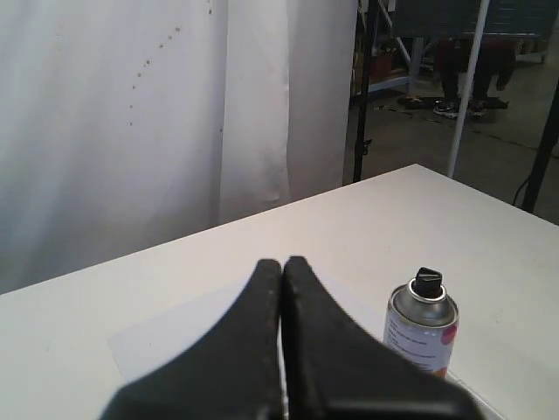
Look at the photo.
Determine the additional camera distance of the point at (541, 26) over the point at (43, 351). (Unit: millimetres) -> Approximately 427 millimeters
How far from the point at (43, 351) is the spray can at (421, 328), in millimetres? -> Approximately 421 millimeters
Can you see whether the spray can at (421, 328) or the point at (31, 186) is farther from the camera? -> The point at (31, 186)
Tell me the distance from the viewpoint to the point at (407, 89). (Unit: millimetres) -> Approximately 3757 millimeters
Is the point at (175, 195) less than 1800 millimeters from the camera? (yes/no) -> Yes
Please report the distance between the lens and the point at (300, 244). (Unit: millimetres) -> Approximately 685 millimeters
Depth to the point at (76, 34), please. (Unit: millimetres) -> Approximately 687 millimeters
